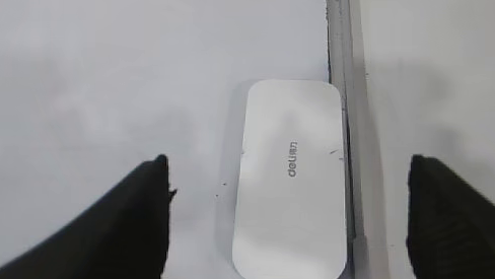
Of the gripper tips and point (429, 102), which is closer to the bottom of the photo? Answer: The gripper tips are nearer the bottom of the photo than point (429, 102).
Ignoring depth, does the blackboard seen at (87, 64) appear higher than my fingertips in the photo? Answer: Yes.
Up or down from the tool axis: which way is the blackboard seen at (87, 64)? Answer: Shift down.
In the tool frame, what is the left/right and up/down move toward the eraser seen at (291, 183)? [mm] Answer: Move 5 millimetres right and 96 millimetres down.
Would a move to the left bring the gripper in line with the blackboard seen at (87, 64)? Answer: yes
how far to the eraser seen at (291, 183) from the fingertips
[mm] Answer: I estimate 169 millimetres.
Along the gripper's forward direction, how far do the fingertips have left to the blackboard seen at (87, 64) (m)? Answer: 0.250 metres forward.
